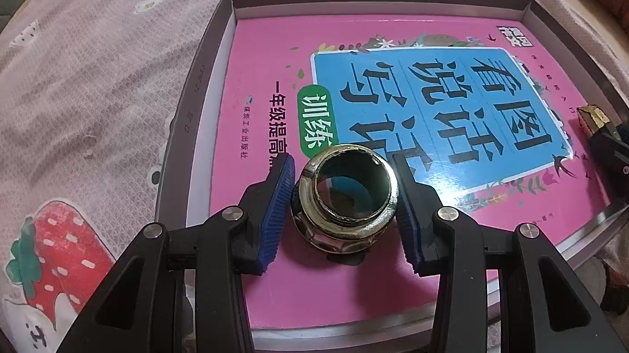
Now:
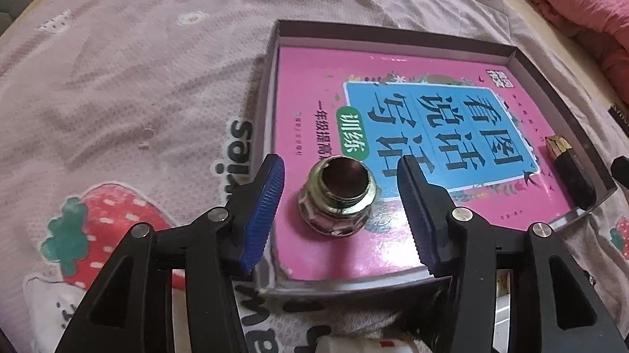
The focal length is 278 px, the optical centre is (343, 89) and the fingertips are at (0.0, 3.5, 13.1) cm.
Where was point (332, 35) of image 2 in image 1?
out of view
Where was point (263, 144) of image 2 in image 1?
[195, 146]
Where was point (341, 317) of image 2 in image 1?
out of view
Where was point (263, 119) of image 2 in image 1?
[199, 113]
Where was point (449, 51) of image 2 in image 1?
[450, 6]
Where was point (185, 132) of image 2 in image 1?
[124, 135]
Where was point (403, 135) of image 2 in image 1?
[388, 118]
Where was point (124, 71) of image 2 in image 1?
[73, 74]
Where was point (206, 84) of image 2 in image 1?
[149, 76]
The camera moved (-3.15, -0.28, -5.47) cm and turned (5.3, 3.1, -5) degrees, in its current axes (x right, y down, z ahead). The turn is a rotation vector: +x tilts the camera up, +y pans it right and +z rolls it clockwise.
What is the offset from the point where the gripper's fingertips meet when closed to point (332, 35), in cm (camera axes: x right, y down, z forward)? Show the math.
Same point in image 1: out of view, so can't triangulate
Depth ≈ 27.1 cm
Right of the camera = (x − centre x) × depth ÷ focal length = (332 − 343) × 27.1 ÷ 278 = -1.1 cm
Down from the camera = (y − centre y) × depth ÷ focal length = (35 − 89) × 27.1 ÷ 278 = -5.3 cm
Offset = (right, down, depth) − fingertips = (-1.1, -5.3, 27.1) − (0.0, 3.5, 13.1) = (-1.1, -8.8, 14.0) cm
Is that point where the fingertips would close? no
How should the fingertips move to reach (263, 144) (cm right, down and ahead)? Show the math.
Same point in image 1: (195, 146)
Lens distortion: too large to triangulate
Depth ≈ 16.2 cm
Right of the camera ≈ -4.9 cm
Down from the camera ≈ 3.4 cm
Offset = (right, down, depth) − fingertips = (-4.9, 3.4, 16.2) − (0.0, 3.5, 13.1) = (-4.9, -0.1, 3.1) cm
Is that point where the fingertips would close? no
